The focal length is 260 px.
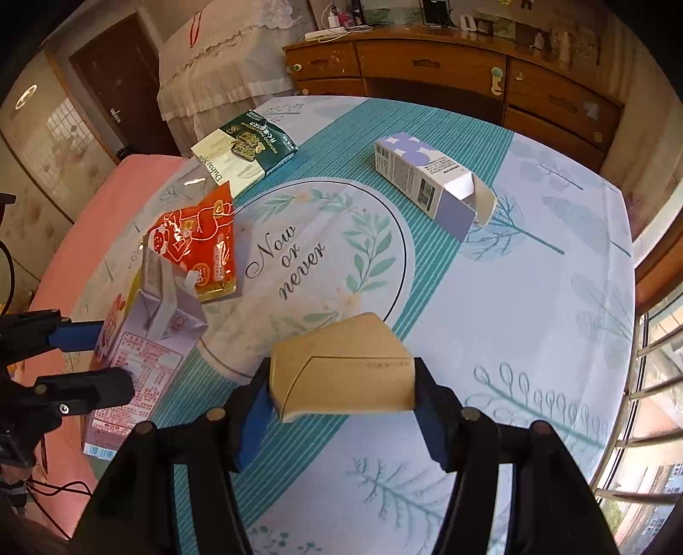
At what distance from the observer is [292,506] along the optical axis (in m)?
0.123

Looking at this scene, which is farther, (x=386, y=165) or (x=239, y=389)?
(x=386, y=165)

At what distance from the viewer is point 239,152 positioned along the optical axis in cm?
22.5

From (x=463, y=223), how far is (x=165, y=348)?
195mm

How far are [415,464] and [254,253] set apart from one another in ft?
0.669

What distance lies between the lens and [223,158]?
0.713 ft

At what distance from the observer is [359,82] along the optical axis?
2.315 ft

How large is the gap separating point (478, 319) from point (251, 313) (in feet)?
0.534

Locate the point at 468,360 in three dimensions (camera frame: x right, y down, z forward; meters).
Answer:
(0.077, 0.041, 0.144)

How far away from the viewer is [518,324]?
14.5 cm

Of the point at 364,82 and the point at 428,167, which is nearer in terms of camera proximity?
the point at 428,167

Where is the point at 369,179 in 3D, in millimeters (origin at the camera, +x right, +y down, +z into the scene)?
(26, -110, 233)

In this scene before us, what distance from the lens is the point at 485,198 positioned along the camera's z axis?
0.164m

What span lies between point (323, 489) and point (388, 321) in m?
0.117

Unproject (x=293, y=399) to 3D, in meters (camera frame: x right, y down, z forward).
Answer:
(-0.020, 0.042, 0.098)

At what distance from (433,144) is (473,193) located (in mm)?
112

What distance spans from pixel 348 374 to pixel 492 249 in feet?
0.487

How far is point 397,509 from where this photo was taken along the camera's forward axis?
112 mm

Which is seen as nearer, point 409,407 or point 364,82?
point 409,407

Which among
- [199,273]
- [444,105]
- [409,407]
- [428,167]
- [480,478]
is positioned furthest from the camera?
[444,105]

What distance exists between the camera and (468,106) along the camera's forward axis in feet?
1.866

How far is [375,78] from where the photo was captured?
0.661m

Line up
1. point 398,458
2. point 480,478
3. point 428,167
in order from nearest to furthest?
point 480,478, point 398,458, point 428,167
